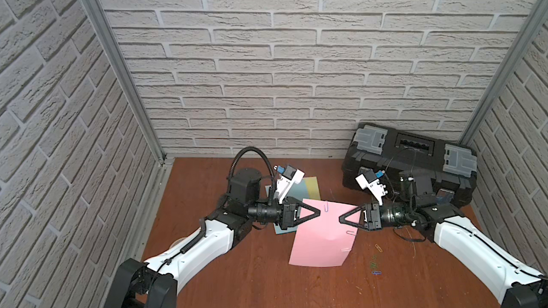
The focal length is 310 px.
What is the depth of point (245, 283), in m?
0.904
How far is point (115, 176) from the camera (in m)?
0.960
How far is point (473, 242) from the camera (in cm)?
54.0
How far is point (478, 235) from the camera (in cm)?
55.3
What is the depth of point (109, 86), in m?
0.926
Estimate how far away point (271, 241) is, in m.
0.987
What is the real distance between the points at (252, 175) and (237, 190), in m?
0.045
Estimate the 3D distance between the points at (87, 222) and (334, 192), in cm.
77.0
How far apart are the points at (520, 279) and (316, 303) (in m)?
0.528
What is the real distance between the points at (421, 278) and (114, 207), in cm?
95.8
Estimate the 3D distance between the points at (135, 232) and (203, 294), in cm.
37.2
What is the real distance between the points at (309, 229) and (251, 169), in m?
0.207
